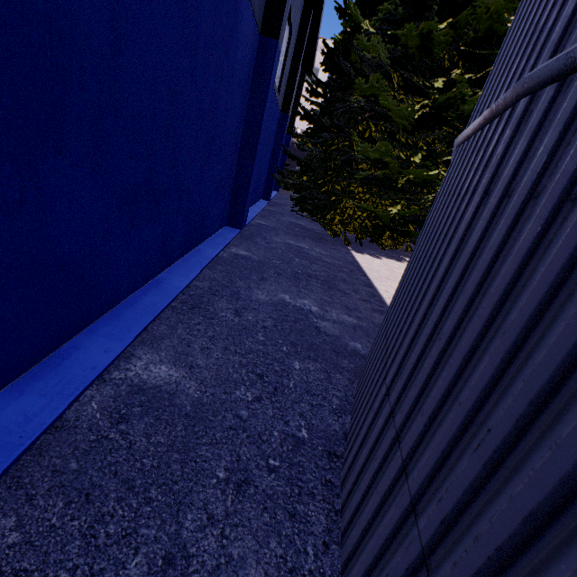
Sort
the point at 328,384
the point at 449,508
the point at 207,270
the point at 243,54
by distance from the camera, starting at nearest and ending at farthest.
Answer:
the point at 449,508
the point at 328,384
the point at 207,270
the point at 243,54

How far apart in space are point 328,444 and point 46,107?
11.2 feet

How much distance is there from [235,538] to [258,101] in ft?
29.9

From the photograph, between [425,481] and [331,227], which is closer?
[425,481]

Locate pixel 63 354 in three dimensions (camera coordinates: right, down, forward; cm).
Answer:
(-212, 62, 272)

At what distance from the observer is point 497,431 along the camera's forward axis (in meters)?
0.92

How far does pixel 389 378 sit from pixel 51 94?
10.1 ft

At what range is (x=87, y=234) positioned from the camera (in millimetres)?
2754

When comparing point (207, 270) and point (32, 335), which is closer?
point (32, 335)

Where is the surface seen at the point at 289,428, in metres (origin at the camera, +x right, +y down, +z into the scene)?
(0.01, 1.30, 2.67)

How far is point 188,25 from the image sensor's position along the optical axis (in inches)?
145

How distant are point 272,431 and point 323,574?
40.2 inches

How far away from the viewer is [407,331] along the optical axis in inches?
76.9

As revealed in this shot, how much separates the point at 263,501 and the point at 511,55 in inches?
137

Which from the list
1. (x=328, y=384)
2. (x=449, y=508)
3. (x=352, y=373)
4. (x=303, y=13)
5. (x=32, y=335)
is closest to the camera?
(x=449, y=508)

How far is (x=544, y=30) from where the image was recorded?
1.43 metres

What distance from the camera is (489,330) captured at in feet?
3.62

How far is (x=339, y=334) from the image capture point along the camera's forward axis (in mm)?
4613

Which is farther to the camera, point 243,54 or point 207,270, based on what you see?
point 243,54

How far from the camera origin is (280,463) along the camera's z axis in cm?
233

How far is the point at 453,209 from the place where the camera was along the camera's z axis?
1949 millimetres

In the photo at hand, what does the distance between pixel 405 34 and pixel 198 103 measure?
7.93 meters

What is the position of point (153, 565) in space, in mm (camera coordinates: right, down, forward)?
(-741, 1525, 1587)
